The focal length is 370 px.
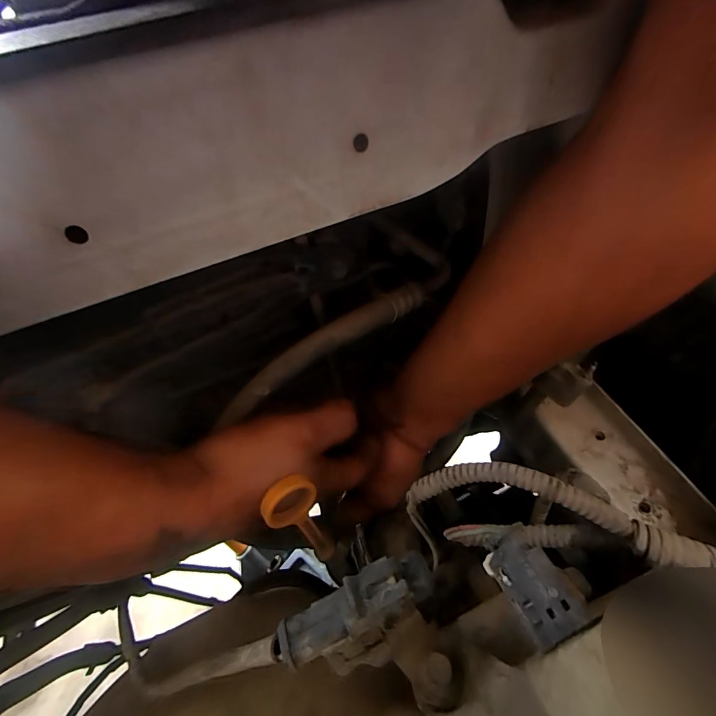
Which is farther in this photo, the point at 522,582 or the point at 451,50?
the point at 451,50

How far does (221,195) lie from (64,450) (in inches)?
4.47

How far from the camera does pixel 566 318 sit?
0.185 metres

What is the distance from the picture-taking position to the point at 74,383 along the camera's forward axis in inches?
9.57

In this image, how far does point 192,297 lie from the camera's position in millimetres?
245

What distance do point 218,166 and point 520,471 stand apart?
156 mm

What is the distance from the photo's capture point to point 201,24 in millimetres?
109

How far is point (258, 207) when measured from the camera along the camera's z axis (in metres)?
0.157

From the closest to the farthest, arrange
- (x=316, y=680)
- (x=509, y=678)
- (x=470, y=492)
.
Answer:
(x=509, y=678)
(x=316, y=680)
(x=470, y=492)

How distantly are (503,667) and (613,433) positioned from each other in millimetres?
299

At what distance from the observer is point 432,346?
0.264m

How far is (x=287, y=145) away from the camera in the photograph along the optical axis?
0.147m

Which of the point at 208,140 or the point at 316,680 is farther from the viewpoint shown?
the point at 316,680

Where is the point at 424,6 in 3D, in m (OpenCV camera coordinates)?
(0.025, -0.130, 0.135)

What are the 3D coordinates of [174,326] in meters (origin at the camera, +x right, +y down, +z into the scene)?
(-0.127, -0.022, 0.254)

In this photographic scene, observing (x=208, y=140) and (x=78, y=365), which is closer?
(x=208, y=140)

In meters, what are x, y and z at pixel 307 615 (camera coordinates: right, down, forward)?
(-0.017, 0.086, 0.123)

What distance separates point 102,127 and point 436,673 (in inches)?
8.87

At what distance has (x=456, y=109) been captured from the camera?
161 millimetres

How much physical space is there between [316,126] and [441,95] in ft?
0.183

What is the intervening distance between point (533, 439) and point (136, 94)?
0.415 m

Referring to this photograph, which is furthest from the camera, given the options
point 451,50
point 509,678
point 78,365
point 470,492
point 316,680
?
point 470,492

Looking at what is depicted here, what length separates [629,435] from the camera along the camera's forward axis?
0.339 metres
